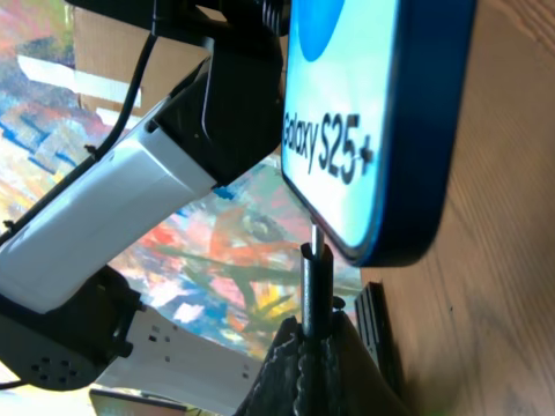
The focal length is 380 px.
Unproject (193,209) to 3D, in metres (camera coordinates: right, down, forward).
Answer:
(-0.225, 0.004, 1.042)

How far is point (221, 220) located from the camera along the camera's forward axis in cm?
106.5

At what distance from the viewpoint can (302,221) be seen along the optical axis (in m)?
1.046

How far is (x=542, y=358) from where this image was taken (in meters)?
0.292

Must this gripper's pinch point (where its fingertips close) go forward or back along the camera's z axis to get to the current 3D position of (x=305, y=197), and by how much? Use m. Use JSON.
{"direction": "back", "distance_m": 0.023}

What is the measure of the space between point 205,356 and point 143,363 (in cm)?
5.9

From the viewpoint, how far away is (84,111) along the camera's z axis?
2.788ft

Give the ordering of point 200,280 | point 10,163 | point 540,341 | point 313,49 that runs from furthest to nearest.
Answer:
1. point 200,280
2. point 10,163
3. point 540,341
4. point 313,49

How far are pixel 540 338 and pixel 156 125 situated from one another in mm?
339

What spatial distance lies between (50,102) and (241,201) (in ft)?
1.567

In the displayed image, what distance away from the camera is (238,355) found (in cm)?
40.1

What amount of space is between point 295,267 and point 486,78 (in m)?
0.853

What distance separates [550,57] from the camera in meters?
0.351

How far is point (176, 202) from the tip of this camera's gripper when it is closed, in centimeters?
16.4

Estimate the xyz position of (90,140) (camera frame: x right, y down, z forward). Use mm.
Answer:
(-432, -158, 904)

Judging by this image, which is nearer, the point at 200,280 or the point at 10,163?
the point at 10,163

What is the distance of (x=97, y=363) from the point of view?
31.4 cm

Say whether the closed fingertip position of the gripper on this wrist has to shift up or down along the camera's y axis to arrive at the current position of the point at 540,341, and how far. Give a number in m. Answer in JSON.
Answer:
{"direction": "down", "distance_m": 0.078}

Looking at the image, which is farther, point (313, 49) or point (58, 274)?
point (58, 274)

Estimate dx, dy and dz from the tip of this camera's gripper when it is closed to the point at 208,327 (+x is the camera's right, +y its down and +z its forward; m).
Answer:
(-0.275, 0.437, 1.410)

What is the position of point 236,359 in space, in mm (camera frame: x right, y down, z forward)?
(-42, 158, 395)

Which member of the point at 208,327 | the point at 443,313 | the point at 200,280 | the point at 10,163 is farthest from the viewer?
the point at 208,327

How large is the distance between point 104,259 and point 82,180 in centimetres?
6.0

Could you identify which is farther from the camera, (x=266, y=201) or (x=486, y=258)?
(x=266, y=201)

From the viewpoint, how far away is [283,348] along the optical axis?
0.073 metres

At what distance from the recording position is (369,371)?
2.52 inches

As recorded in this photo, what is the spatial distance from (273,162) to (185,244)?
421mm
